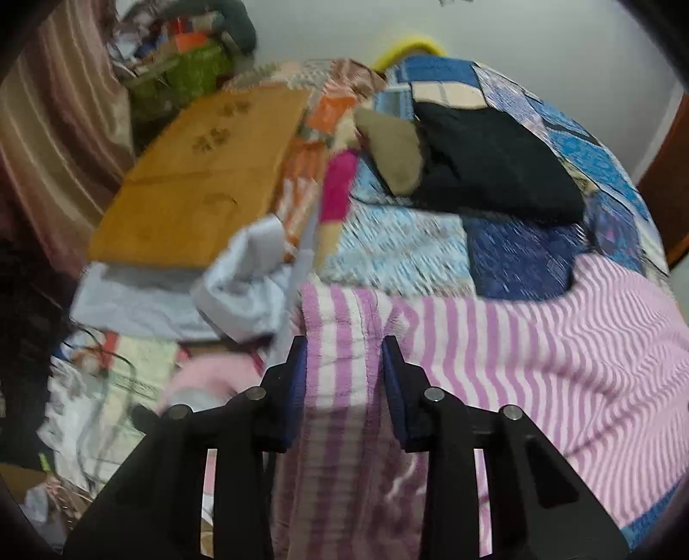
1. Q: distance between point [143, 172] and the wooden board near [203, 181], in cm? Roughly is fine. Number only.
17
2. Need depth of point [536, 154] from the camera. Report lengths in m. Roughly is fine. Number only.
0.27
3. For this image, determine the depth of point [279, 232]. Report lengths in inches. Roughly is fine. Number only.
10
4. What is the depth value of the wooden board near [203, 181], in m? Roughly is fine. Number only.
0.34
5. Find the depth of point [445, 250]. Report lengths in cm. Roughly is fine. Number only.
21
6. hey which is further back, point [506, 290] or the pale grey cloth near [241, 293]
pale grey cloth near [241, 293]
